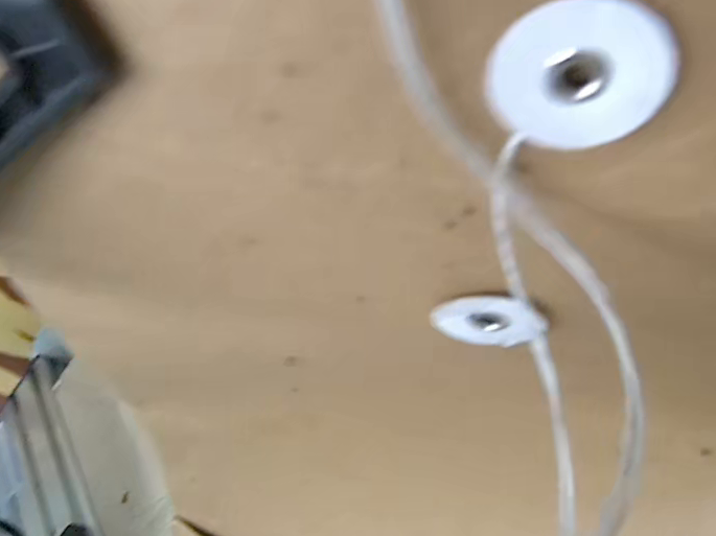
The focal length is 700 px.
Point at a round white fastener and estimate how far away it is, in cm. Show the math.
Location: (583, 64)
Edges: (486, 71), (677, 71)
Size in pixels = 677 - 486 = 191 px
Physical size ~ 2.3 cm
Distance = focal length * physical size / size in pixels = 700 * 2.3 / 191 = 8.4 cm
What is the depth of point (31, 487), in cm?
61.5
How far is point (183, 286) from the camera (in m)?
0.155
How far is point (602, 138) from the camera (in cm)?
9.5
